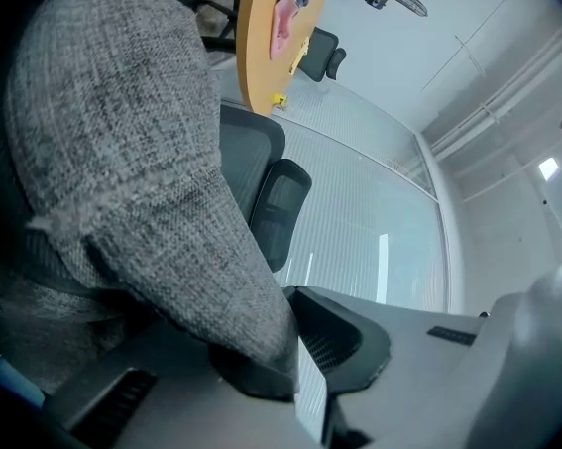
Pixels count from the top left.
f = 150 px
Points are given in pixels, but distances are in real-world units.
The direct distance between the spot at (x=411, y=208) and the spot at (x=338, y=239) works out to 0.712 m.
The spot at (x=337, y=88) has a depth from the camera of 1.087 m.
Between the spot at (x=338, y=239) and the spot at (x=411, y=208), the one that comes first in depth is the spot at (x=338, y=239).
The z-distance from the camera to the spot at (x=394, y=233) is 0.734 m.
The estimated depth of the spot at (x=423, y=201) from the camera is 0.899 m.
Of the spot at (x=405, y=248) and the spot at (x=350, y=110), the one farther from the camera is the spot at (x=350, y=110).
